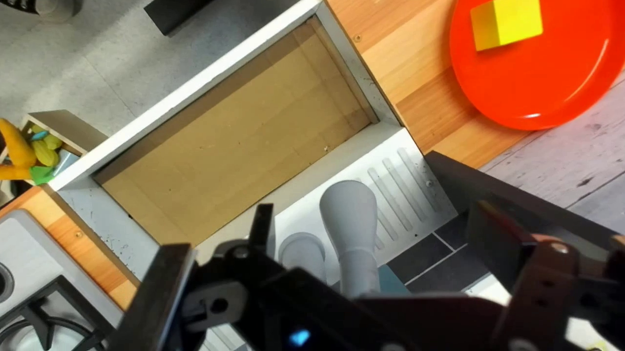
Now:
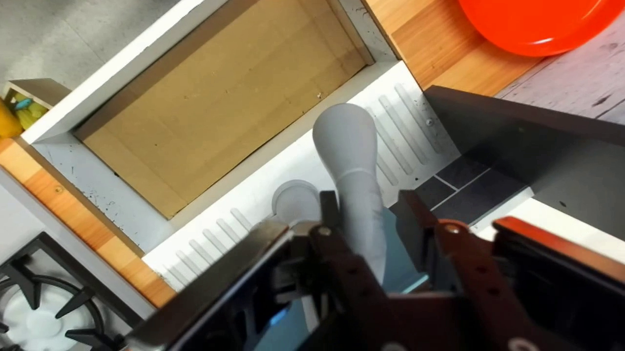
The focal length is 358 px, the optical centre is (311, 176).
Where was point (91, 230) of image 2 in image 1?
[105, 274]
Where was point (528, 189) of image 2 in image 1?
hidden
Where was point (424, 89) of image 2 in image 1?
[424, 154]
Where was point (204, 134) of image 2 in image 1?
[216, 181]
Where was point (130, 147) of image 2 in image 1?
[145, 192]
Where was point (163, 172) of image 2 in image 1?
[174, 215]
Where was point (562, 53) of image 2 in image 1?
[550, 128]
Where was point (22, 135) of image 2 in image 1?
[49, 183]
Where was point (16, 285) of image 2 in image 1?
[30, 326]
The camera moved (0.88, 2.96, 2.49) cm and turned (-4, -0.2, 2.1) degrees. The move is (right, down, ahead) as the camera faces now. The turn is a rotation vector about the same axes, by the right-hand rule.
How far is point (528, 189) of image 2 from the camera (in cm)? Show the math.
Match in image 1: hidden, so can't triangulate
Depth by eye ≈ 26.1 cm
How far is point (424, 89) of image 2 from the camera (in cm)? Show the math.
Match in image 1: (424, 154)
Lens distortion: small
Without the rotation = (424, 154) rotated by (4, 0.2, -2.1) degrees = (425, 125)
Parallax in y = 125 − 89 = 36 px
Pixels from centre = 125 − 176 = -51 px
Depth = (focal length × move down − pixels from centre × move ahead) ÷ parallax = (358 × 2.96 − (-51) × 2.49) ÷ 36 = (1059.68 − (-126.99)) ÷ 36 = 1186.67 ÷ 36 = 33.0 cm
